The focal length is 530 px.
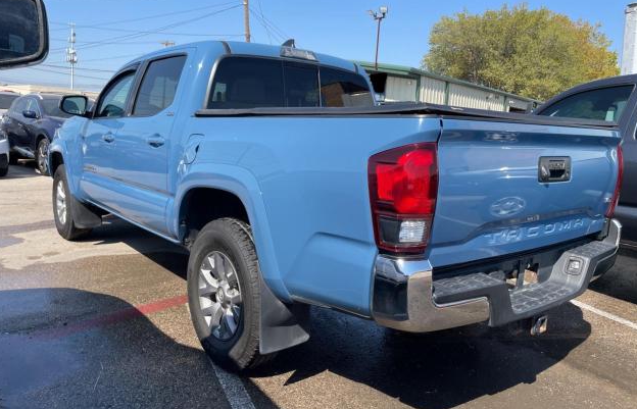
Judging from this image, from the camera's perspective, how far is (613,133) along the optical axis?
3.24m

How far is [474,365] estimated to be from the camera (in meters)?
3.50

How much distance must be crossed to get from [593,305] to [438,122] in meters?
3.50

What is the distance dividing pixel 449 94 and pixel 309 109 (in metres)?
27.2

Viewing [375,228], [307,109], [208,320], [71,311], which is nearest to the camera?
[375,228]

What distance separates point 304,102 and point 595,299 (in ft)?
10.8

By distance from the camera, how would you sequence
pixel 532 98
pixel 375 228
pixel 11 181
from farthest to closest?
pixel 532 98, pixel 11 181, pixel 375 228

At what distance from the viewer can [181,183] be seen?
3.50m

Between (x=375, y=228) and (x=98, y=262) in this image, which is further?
(x=98, y=262)

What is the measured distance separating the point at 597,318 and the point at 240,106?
3.43 metres

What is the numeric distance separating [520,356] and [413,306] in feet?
6.13

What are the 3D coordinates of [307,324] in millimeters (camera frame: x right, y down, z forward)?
(-60, 677, 2986)

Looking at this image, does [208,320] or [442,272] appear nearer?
[442,272]

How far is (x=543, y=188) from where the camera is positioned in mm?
2765

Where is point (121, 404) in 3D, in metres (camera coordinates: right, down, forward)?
(-1.06, 1.08, 2.88)

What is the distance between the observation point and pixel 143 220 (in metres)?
4.33

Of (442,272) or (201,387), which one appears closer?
(442,272)

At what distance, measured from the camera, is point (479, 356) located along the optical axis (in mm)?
3637

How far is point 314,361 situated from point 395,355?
557mm

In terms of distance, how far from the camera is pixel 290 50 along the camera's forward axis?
14.1 feet

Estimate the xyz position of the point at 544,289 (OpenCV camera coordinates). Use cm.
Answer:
(127, 48, 298)

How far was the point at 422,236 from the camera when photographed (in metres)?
2.26

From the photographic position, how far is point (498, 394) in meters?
3.13
